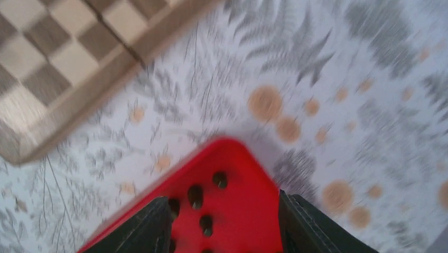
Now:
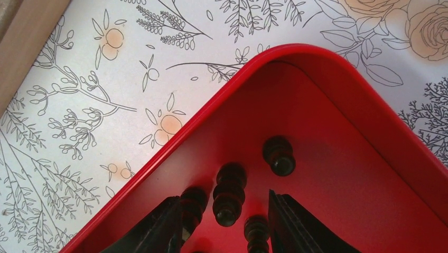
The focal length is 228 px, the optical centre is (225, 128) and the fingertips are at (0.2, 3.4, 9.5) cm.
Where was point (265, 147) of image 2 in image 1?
[213, 176]
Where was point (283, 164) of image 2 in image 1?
[222, 183]
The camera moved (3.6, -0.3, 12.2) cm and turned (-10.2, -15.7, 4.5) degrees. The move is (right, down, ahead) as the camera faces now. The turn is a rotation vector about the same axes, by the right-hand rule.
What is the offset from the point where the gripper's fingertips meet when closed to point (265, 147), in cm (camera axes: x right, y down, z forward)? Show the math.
Same point in image 1: (213, 176)
Lens distortion: small, but the shift is too small to rely on once the turn is undone
Depth by eye ≈ 12.0 cm
Right of the camera = (x - centre x) * depth / focal length = (265 - 225) * 12.0 / 228 = 2.1 cm
Down from the camera = (y - centre y) * depth / focal length = (147 - 128) * 12.0 / 228 = 1.0 cm
From the fingertips = (right, down, depth) - fingertips = (2.1, 1.0, 12.0) - (0.2, 3.4, 9.5) = (1.9, -2.4, 2.5) cm
Between the fingers? no
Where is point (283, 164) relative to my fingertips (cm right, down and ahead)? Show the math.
Same point in image 1: (222, 183)
Lens distortion: small, but the shift is too small to rely on once the turn is undone
Depth by eye ≈ 9.9 cm
Right of the camera = (x - centre x) * depth / focal length = (283 - 225) * 9.9 / 228 = 2.5 cm
Down from the camera = (y - centre y) * depth / focal length = (164 - 128) * 9.9 / 228 = 1.6 cm
From the fingertips = (right, down, depth) - fingertips = (2.5, 1.6, 9.9) - (0.2, 3.4, 9.5) = (2.3, -1.8, 0.4) cm
Between the fingers? maybe
